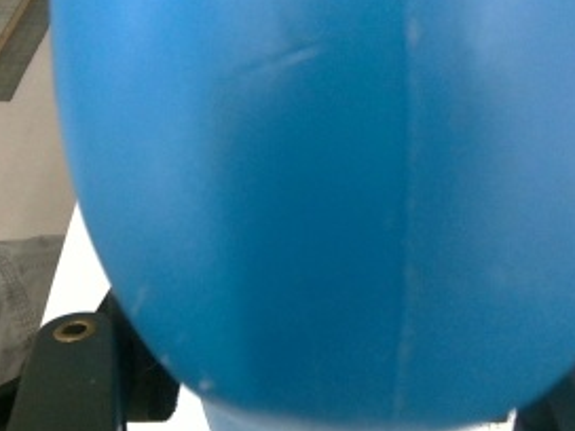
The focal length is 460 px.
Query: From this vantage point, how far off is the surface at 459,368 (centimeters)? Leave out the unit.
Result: 5.8
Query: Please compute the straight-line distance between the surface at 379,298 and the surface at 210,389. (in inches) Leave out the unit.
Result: 1.0
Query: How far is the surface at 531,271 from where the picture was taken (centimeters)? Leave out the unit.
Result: 5.4
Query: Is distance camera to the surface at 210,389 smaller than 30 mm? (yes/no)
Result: no
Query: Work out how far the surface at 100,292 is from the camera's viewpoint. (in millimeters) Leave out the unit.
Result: 262
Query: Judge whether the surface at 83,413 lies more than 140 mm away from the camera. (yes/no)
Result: no
